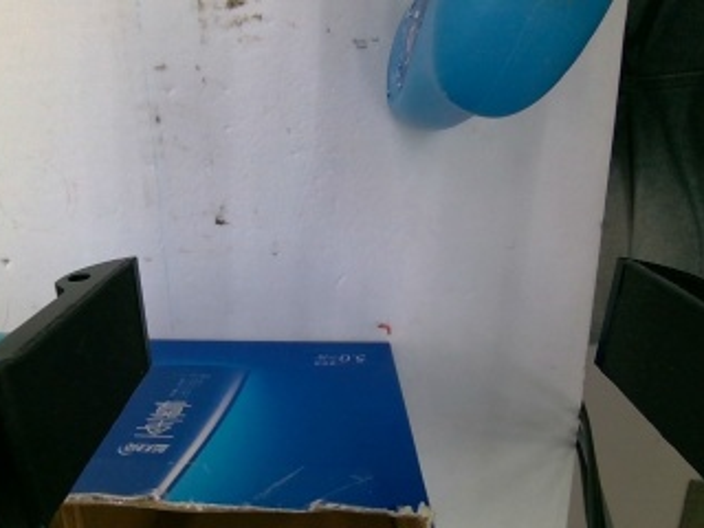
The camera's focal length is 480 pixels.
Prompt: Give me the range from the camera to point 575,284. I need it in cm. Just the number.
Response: 33.8

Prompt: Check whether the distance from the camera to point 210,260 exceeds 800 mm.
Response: no

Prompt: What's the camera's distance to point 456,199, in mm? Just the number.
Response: 322

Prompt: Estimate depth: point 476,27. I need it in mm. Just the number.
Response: 146

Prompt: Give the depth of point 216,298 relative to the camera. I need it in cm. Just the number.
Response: 33.2

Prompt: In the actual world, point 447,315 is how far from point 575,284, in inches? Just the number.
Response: 3.6

